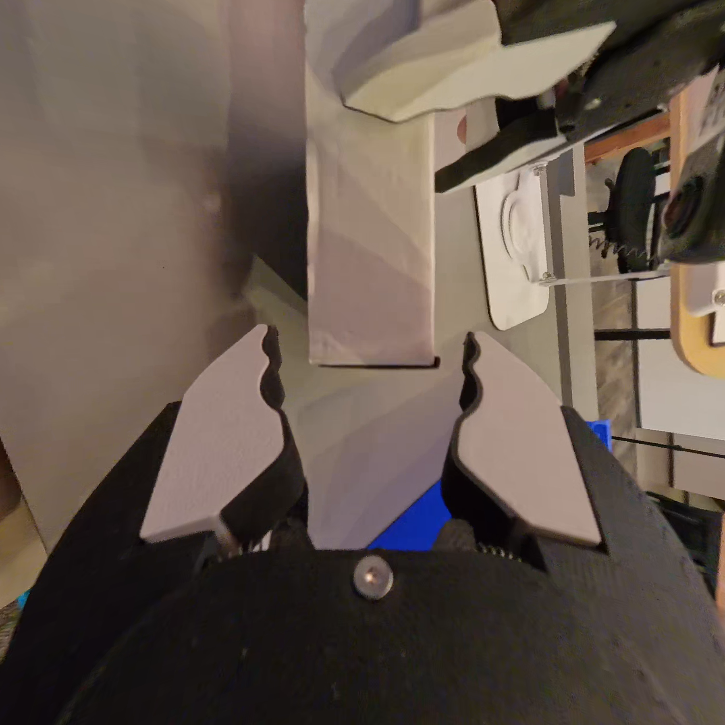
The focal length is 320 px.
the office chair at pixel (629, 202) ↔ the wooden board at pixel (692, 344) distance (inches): 66.7
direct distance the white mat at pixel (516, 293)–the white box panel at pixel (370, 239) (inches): 12.8
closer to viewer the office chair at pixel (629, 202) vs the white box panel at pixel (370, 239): white box panel
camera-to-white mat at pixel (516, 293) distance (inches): 15.5
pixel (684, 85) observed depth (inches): 5.5
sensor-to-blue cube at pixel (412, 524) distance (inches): 10.3
